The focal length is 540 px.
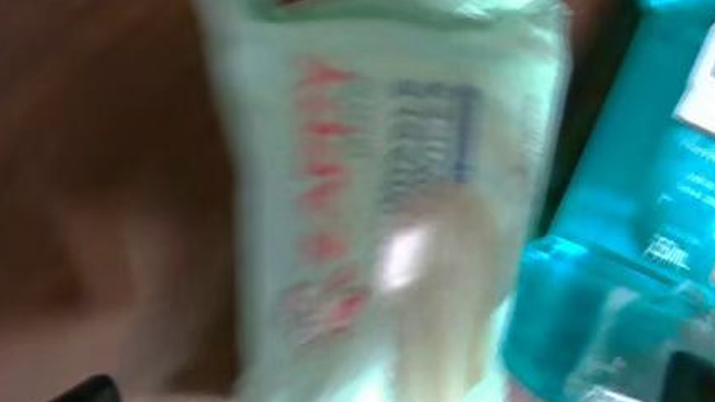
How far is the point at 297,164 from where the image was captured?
8.9 cm

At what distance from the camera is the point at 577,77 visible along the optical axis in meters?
0.143

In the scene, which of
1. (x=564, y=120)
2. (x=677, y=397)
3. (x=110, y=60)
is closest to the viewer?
(x=677, y=397)

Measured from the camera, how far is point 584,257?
122mm

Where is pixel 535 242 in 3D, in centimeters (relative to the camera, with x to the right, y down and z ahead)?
(4.3, 1.0, 12.9)

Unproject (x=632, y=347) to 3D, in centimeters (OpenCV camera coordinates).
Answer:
(6.1, 3.3, 11.7)

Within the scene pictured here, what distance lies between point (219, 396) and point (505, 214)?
8.0 centimetres

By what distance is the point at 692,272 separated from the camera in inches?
4.58

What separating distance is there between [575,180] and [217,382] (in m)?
0.099

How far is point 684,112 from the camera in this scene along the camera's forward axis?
0.388 feet

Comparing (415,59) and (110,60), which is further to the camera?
(110,60)

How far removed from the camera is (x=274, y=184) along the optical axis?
0.089 m

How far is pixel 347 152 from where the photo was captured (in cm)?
9.1

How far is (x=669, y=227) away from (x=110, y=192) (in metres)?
0.123

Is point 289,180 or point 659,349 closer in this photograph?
point 289,180

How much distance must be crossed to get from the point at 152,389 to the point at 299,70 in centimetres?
8.3

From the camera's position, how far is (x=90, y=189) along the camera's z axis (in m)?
0.115

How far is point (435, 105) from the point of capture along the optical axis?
0.311ft

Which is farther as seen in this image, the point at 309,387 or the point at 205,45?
the point at 205,45

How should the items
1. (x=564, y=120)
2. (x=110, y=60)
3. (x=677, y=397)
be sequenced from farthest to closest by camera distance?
(x=564, y=120), (x=110, y=60), (x=677, y=397)

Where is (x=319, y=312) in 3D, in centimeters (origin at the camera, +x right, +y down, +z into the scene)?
(-0.7, 1.9, 9.4)

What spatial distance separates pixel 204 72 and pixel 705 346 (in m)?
0.127

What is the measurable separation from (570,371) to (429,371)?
40 millimetres
